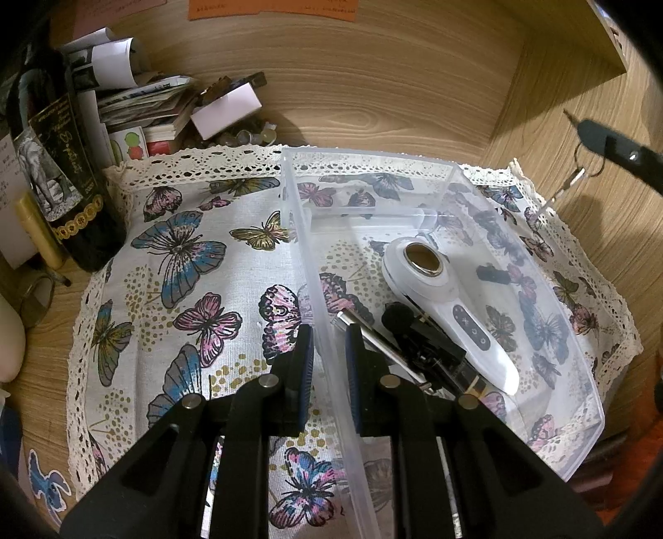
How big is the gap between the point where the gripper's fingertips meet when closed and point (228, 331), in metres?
0.070

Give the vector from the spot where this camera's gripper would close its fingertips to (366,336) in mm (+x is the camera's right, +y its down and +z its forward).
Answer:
(23, 9, 28)

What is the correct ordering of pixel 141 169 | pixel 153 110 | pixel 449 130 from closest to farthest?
pixel 153 110 < pixel 141 169 < pixel 449 130

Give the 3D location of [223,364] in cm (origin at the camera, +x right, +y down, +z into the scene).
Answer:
(-6.5, 5.9, 13.8)

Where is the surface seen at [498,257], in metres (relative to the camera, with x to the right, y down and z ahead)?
(0.136, -0.009, 0.175)

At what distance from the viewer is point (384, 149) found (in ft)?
1.229

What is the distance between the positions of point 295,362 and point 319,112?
0.331 meters

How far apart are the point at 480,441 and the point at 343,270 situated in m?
0.163

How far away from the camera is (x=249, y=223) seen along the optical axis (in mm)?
217

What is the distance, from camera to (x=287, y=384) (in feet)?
0.257

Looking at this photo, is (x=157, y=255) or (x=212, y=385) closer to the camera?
(x=212, y=385)

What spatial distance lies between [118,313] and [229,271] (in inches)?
3.96

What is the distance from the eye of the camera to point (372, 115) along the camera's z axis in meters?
0.325

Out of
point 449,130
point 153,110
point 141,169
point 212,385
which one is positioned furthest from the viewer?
point 449,130

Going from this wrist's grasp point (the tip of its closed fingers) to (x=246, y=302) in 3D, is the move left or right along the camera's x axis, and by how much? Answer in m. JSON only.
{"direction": "left", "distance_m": 0.058}

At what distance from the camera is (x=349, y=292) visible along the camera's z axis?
7.42 inches

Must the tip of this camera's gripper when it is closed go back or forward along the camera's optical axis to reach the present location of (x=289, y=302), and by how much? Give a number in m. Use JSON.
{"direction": "forward", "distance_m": 0.045}

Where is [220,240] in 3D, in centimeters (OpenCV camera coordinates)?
(-9.3, -2.4, 20.0)

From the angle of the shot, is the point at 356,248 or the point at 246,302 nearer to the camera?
the point at 246,302

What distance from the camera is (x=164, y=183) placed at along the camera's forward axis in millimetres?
206

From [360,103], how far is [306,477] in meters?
0.407

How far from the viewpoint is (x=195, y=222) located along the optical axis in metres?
0.203

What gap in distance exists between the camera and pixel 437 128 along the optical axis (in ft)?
1.180

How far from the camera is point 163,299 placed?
6.25 inches

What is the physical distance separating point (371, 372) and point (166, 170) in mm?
250

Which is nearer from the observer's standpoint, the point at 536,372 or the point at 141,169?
the point at 536,372

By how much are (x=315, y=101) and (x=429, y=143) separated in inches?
8.33
